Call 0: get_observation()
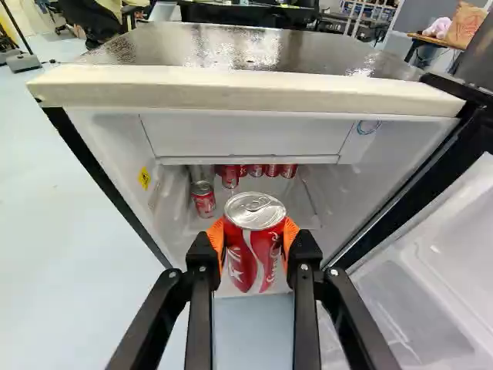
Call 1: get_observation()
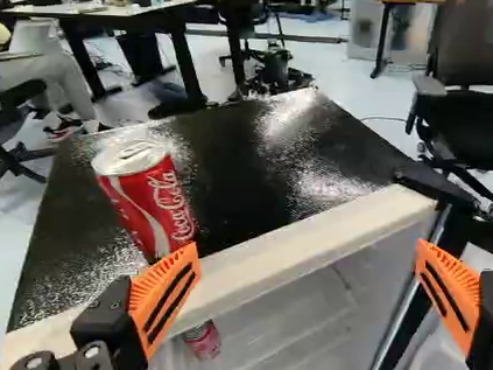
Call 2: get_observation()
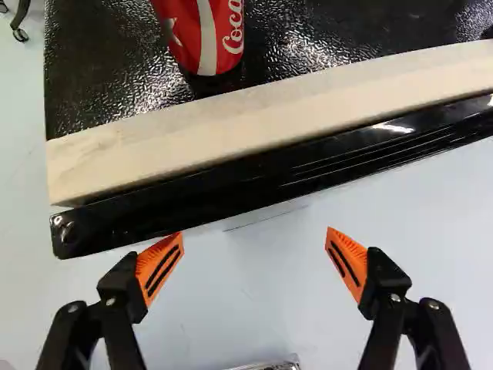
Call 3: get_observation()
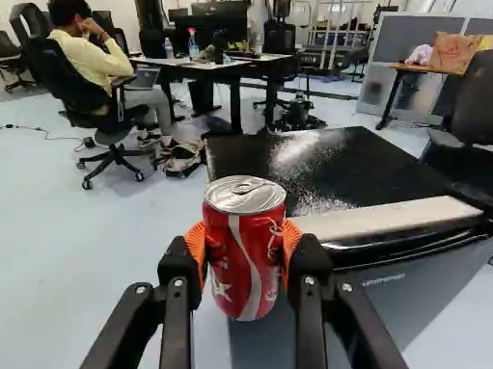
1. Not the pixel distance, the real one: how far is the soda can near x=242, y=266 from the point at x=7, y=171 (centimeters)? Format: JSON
{"answer_cm": 284.6}
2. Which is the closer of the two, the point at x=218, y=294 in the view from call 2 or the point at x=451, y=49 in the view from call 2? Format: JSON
{"answer": "point at x=451, y=49 in the view from call 2"}
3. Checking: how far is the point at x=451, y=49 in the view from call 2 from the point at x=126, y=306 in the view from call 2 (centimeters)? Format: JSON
{"answer_cm": 32.7}
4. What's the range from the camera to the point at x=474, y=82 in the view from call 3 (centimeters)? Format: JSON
{"answer_cm": 112.8}
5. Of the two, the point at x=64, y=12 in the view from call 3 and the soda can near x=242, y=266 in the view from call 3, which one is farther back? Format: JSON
{"answer": "point at x=64, y=12 in the view from call 3"}
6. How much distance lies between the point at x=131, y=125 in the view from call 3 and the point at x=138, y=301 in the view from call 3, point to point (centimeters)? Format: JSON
{"answer_cm": 189.4}
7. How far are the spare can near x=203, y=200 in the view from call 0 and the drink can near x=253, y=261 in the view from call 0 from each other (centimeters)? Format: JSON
{"answer_cm": 31.9}
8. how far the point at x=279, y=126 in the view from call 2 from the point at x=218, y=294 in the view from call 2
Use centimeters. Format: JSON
{"answer_cm": 89.2}
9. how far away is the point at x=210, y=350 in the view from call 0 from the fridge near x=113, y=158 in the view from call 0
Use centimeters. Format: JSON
{"answer_cm": 22.6}
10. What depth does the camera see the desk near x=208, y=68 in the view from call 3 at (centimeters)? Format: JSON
{"answer_cm": 174.6}
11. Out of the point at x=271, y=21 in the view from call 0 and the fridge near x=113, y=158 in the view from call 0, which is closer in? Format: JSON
{"answer": "fridge near x=113, y=158 in the view from call 0"}
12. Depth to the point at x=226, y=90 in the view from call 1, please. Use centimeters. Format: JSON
{"answer_cm": 277.0}
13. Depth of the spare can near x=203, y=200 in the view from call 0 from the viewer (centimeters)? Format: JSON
{"answer_cm": 46.8}
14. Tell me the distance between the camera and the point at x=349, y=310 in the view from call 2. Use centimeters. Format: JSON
{"answer_cm": 85.0}
